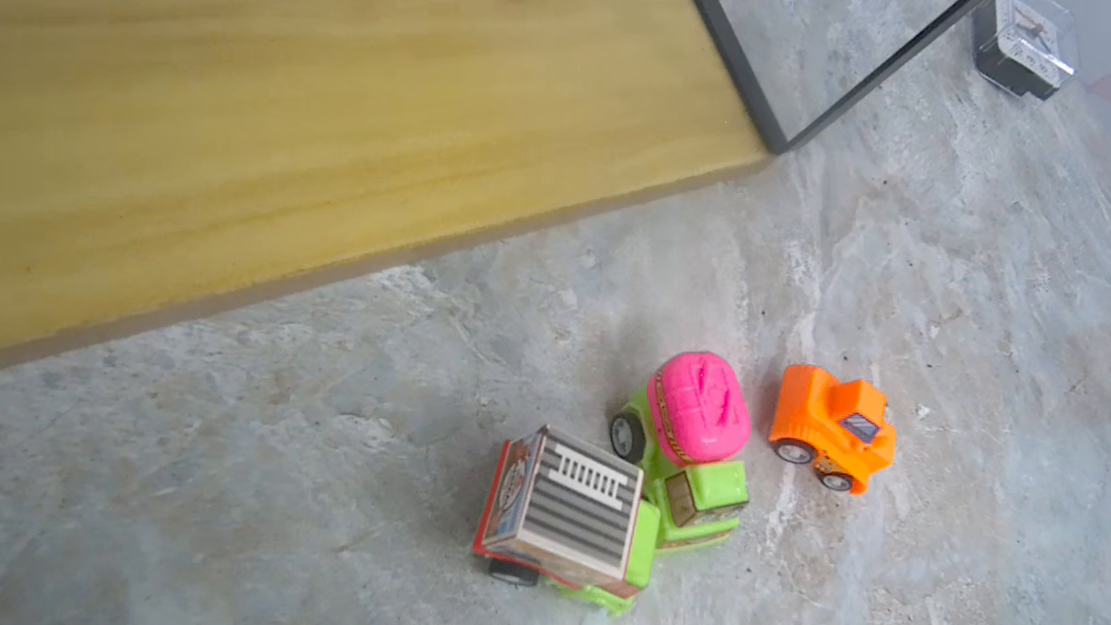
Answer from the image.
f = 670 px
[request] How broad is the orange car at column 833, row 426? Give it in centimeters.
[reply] Roughly 4.4 cm
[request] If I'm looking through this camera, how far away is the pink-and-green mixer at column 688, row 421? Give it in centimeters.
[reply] Roughly 18.4 cm
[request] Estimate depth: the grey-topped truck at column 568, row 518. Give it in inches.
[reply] Roughly 6.0 in
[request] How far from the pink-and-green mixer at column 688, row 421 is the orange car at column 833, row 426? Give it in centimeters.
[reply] Roughly 6.9 cm
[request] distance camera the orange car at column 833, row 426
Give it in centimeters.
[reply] Roughly 22.6 cm
